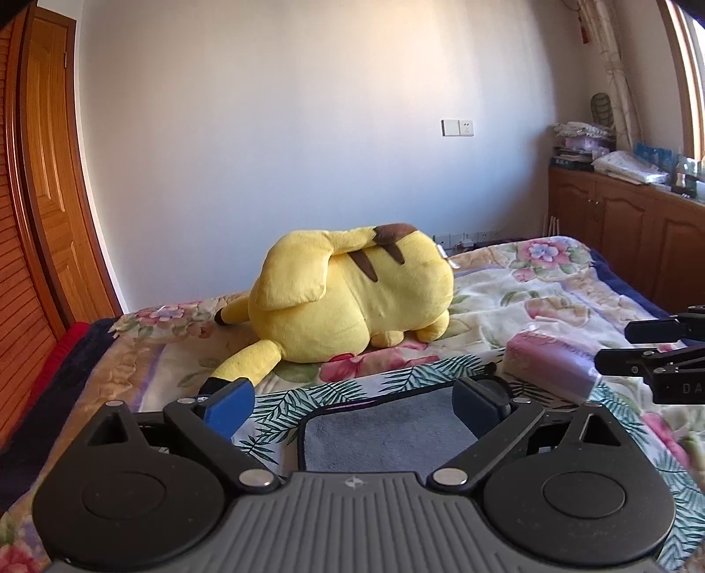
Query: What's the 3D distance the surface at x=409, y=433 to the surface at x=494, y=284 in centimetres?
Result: Around 52.2 centimeters, point to point.
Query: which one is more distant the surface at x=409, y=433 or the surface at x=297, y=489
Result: The farther one is the surface at x=409, y=433.
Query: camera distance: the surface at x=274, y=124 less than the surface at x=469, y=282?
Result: no
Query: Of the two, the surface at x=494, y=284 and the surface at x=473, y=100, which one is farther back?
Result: The surface at x=473, y=100 is farther.
